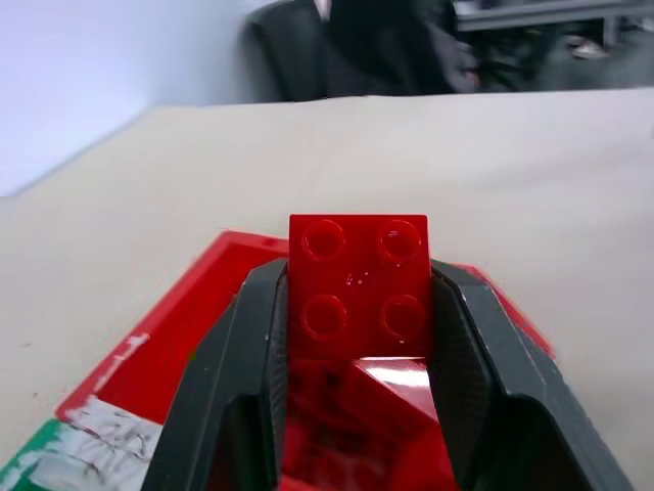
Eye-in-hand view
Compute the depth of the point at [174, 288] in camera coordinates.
Roughly 23.0 cm.
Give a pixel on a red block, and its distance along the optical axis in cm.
[357, 282], 8.6 cm
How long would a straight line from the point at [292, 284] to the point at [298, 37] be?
Roughly 100.5 cm.
